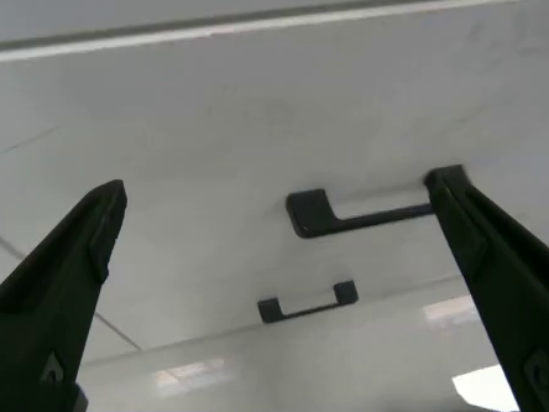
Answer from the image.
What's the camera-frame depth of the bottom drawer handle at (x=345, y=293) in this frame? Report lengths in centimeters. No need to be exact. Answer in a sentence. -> Along the camera's viewing axis, the bottom drawer handle at (x=345, y=293) is 42 cm out.
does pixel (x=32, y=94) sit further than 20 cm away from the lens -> no
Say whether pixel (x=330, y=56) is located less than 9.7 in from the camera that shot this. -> yes
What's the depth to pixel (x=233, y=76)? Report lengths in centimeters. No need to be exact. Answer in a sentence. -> In this image, the depth of pixel (x=233, y=76) is roughly 14 cm.
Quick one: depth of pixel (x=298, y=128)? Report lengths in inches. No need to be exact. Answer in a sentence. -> Pixel (x=298, y=128) lies at roughly 7 in from the camera.
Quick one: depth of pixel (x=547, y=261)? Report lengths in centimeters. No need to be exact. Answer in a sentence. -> In this image, the depth of pixel (x=547, y=261) is roughly 9 cm.
